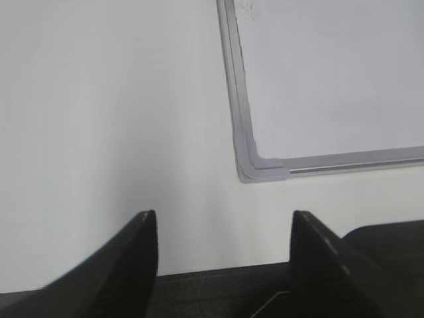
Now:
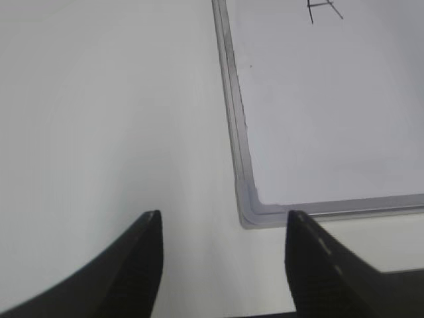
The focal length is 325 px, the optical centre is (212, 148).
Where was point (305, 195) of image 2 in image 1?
[306, 149]
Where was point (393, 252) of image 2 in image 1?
[393, 204]
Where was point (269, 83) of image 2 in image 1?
[270, 27]
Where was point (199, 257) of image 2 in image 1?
[197, 212]
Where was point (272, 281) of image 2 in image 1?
[270, 234]
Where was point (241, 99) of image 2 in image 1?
[240, 44]
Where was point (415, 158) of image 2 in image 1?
[422, 107]
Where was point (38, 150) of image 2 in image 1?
[23, 103]
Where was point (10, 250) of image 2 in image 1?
[5, 207]
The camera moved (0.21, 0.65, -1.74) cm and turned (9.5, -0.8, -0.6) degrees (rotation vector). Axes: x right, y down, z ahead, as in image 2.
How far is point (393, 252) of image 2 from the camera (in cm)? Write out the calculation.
Same point in image 1: (393, 204)
Lens distortion: small
With the camera's turn undone = (393, 204) rotated by (-9.5, 0.8, 0.6) degrees = (406, 264)
Shift in x = 406 − 393 = 13 px
Pixels from centre = 406 − 212 = 194 px
Depth = (focal length × move right − pixels from centre × move ahead) / shift = (325 × 0.21 − 194 × (-1.74)) / 13 = (68.25 − (-337.56)) / 13 = 405.81 / 13 = 31.2 cm
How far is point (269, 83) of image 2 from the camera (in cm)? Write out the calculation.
Same point in image 1: (270, 27)
Lens distortion: small
With the camera's turn undone = (270, 27) rotated by (-9.5, 0.8, 0.6) degrees = (273, 86)
Shift in x = 273 − 269 = 4 px, too small to triangulate
Depth by eye ≈ 41.3 cm
